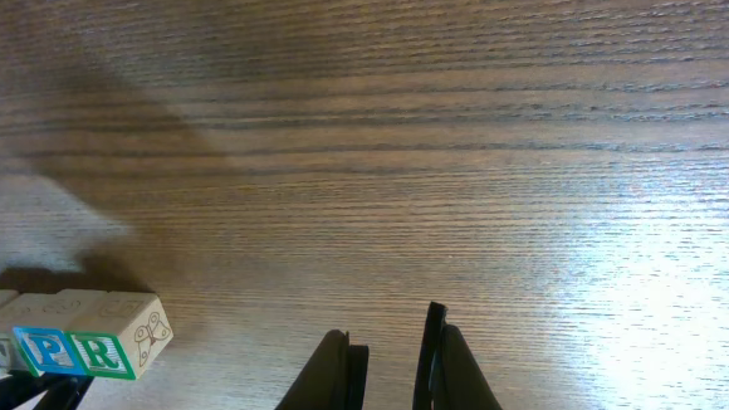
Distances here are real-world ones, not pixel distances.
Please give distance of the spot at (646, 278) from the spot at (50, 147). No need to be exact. around 260 mm
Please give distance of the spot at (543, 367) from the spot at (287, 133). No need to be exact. around 154 mm
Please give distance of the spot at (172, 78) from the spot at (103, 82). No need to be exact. around 32 mm
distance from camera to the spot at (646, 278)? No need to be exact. around 157 mm
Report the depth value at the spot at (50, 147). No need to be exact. around 184 mm
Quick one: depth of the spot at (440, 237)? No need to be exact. around 166 mm
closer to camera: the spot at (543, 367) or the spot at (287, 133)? the spot at (287, 133)
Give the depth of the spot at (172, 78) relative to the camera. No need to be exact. around 158 mm
